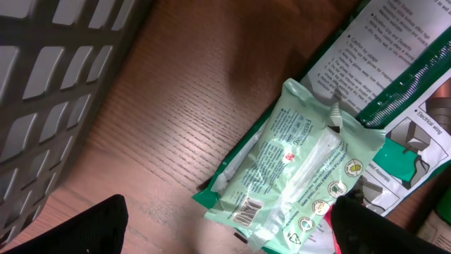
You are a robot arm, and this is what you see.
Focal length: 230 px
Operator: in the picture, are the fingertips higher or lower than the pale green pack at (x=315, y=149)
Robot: lower
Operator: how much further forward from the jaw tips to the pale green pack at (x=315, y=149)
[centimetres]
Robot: 6.5 centimeters
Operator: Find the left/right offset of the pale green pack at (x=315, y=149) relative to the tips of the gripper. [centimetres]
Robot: right by 6.2 centimeters
